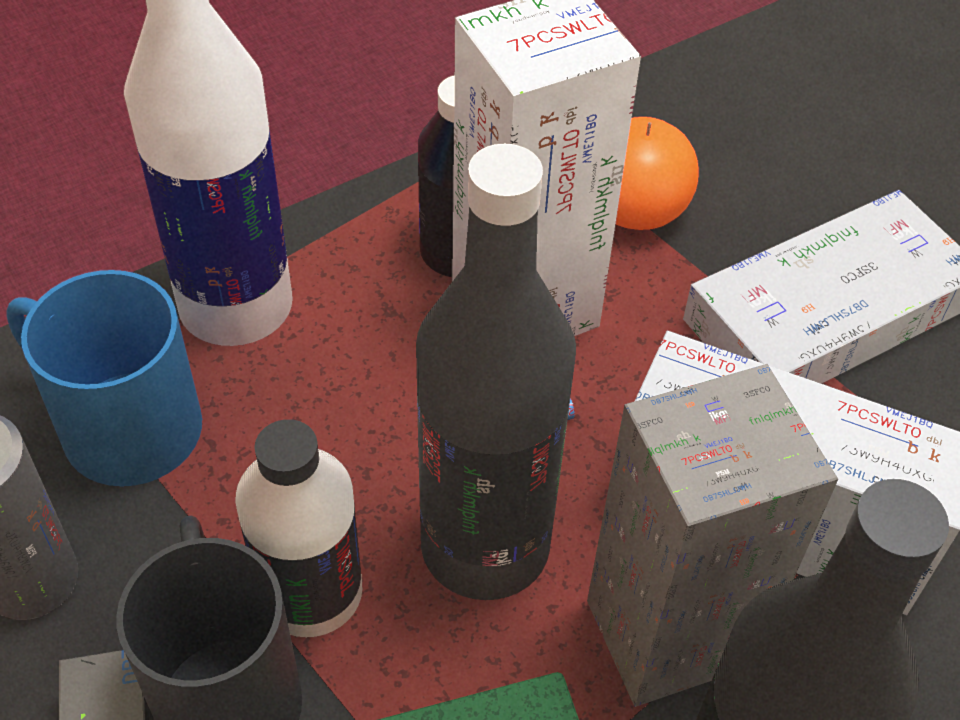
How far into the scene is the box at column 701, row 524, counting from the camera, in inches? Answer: 21.9 inches
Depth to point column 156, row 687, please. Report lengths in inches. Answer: 23.7 inches
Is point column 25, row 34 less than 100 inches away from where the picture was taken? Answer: Yep
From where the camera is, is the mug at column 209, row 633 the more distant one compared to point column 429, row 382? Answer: Yep
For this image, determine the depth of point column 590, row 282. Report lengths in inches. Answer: 32.4 inches
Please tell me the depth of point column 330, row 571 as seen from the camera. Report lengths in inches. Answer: 26.7 inches
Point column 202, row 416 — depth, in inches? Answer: 32.1 inches
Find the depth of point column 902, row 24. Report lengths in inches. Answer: 42.2 inches
